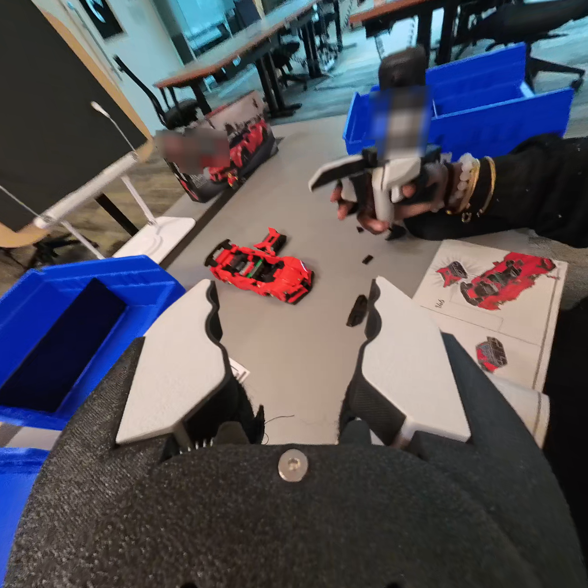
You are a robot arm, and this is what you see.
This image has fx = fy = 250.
- Let me know the depth of the surface at (380, 25).
A: 138.7cm B: 196.3cm
- A: 138.7cm
- Let me know the depth of the surface at (205, 387).
A: 14.3cm B: 29.3cm C: 7.0cm
- C: 7.0cm
- Let me know the depth of the surface at (580, 0).
A: 64.4cm B: 129.8cm C: 32.0cm
- B: 129.8cm
- Let me know the depth of the surface at (119, 270).
A: 37.3cm B: 18.2cm
- A: 37.3cm
- Let me know the depth of the surface at (74, 170).
A: 167.3cm B: 83.6cm C: 41.8cm D: 20.9cm
- C: 41.8cm
- Let me know the depth of the surface at (376, 35).
A: 69.3cm B: 144.6cm
- B: 144.6cm
- Find the depth of the surface at (229, 191).
A: 130.7cm B: 63.6cm
- B: 63.6cm
- The surface at (74, 170) to the surface at (229, 191), how far?
A: 53.1cm B: 10.0cm C: 17.4cm D: 30.4cm
- D: 30.4cm
